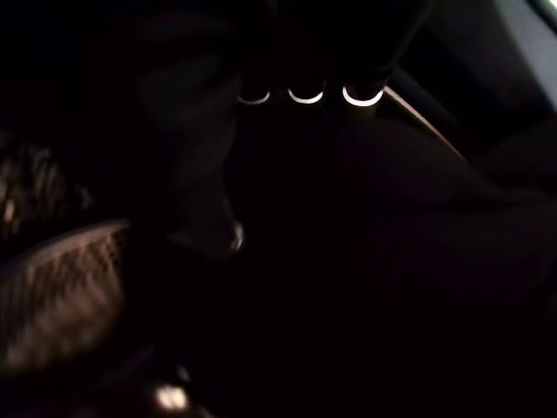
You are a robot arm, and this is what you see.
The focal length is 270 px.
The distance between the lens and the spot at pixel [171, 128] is 6.3 cm.
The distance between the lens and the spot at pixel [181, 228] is 9.2 cm.
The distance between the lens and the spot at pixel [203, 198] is 8.3 cm.
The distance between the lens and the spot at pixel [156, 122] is 6.2 cm.
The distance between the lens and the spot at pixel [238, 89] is 6.7 cm.
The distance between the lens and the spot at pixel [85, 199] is 12.5 cm.
